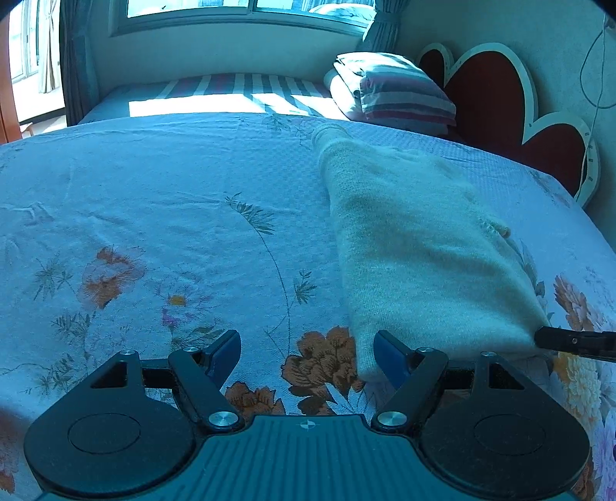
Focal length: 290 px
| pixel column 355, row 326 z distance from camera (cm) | 16.9 |
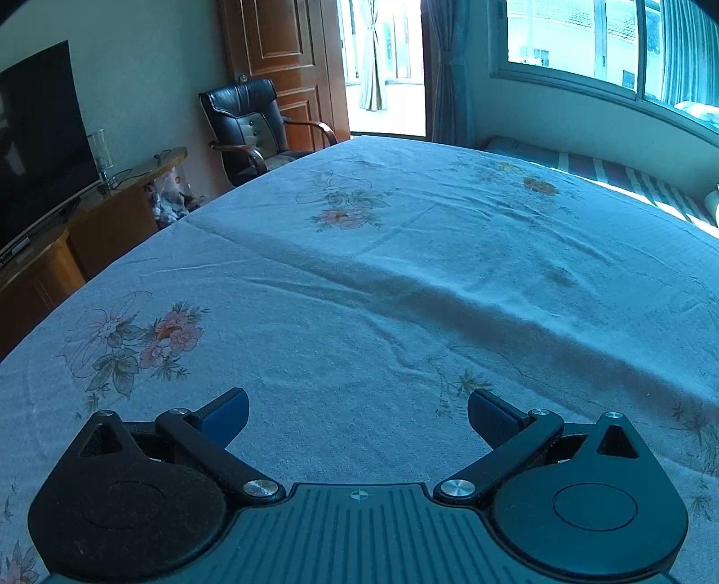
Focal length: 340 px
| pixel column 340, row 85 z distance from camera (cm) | 203.3 |
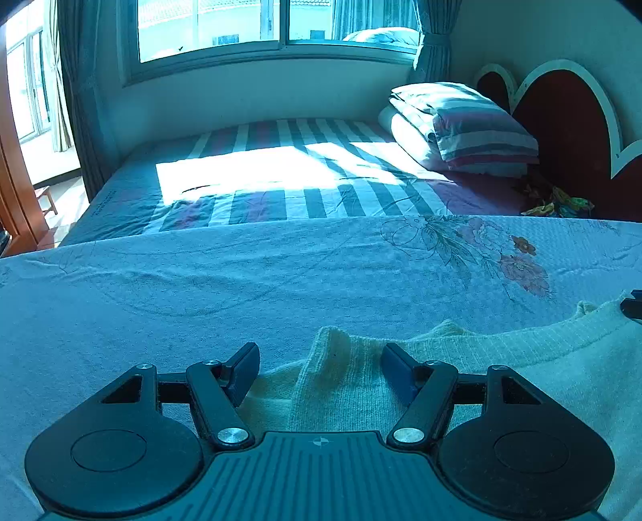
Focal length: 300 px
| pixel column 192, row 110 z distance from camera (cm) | 127.1 |
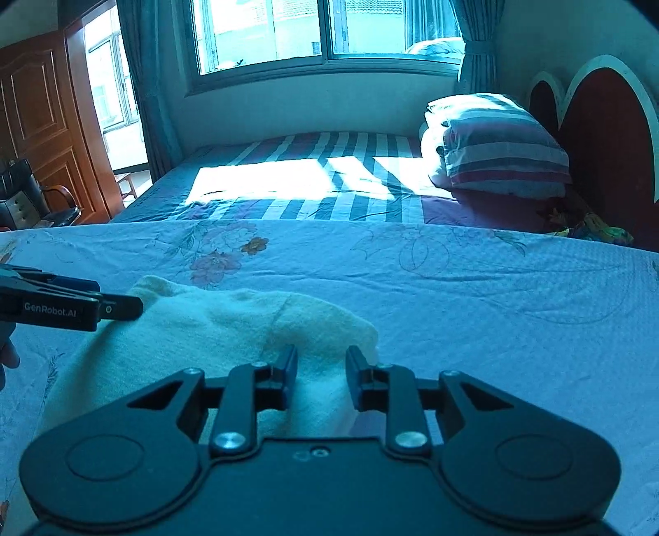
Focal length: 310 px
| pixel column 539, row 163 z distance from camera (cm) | 78.2 |
